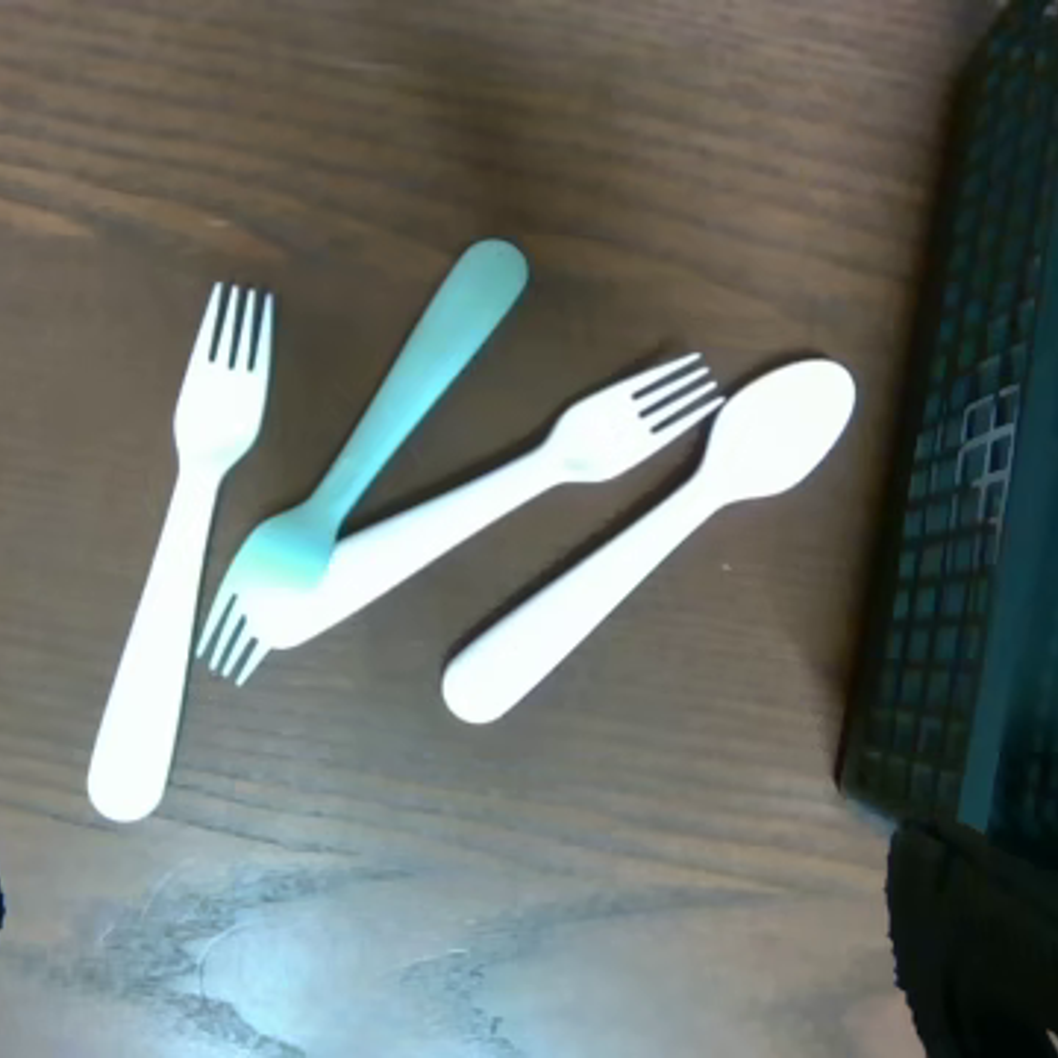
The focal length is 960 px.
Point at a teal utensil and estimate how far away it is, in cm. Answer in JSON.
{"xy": [283, 559], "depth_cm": 28.5}
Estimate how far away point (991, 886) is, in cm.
7.8
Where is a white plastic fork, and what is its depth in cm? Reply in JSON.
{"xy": [230, 365], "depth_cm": 29.6}
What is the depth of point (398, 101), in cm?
31.1
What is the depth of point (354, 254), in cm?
30.5
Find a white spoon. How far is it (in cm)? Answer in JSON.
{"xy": [780, 424], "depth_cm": 30.1}
